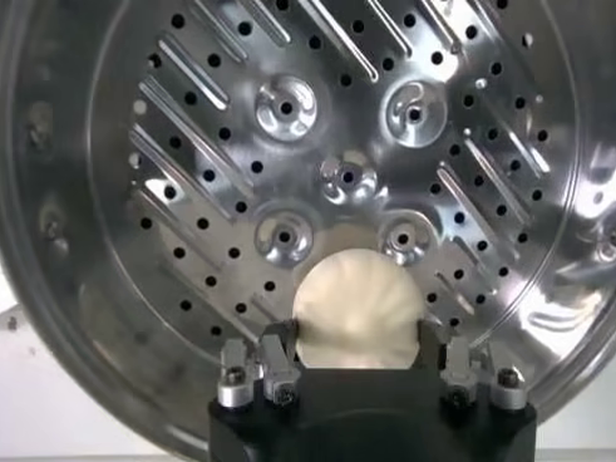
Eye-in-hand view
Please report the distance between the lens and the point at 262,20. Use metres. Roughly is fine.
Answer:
I'd estimate 0.21 metres.
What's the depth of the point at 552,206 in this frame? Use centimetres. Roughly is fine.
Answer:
I'd estimate 24 centimetres.
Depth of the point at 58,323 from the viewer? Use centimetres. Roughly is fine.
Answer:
18 centimetres from the camera.
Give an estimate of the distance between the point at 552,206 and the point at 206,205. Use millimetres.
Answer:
Roughly 210 millimetres in a straight line.
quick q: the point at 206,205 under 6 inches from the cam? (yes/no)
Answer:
No
